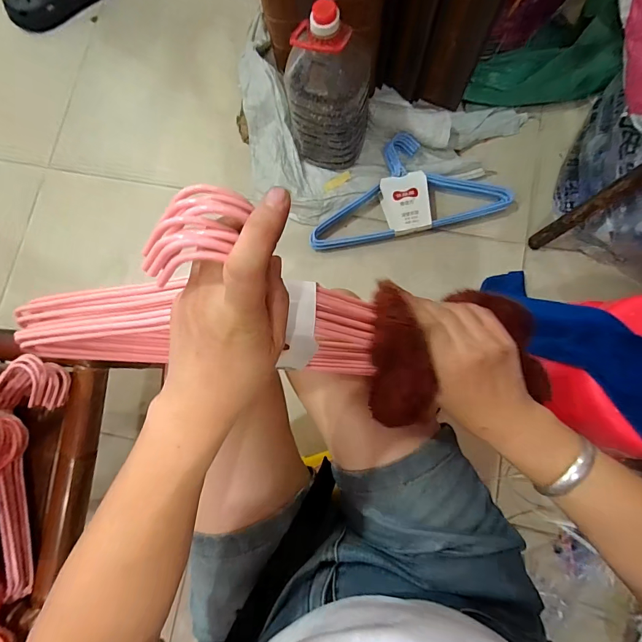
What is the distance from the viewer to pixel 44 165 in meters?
0.955

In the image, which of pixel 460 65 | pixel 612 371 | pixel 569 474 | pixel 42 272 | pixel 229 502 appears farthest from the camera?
pixel 42 272

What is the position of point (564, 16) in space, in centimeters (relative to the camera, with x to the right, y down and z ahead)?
(63.1, -78.7, 96.6)

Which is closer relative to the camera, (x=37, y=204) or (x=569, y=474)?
(x=569, y=474)

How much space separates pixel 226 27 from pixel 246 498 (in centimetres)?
115.2

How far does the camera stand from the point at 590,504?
0.286 meters

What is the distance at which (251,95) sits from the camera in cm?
86.4

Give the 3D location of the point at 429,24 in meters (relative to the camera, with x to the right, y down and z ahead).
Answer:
(0.207, -0.567, 0.715)

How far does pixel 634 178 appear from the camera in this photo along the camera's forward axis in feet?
2.001

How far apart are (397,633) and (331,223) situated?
75.2 centimetres

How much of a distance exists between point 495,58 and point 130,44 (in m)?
0.954

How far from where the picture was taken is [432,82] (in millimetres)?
862

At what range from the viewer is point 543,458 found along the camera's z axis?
0.296 metres

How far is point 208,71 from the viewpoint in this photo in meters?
1.011

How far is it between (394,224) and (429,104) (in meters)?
0.342

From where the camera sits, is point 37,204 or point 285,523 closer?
point 285,523

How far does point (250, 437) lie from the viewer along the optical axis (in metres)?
0.386

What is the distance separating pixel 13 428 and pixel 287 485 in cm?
34.8

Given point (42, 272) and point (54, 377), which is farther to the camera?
point (42, 272)

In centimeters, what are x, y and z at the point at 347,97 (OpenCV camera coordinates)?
(5.2, -43.3, 72.2)

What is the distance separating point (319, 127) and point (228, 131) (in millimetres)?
283

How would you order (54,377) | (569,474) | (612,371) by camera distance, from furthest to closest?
(612,371)
(54,377)
(569,474)

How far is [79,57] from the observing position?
3.420 feet
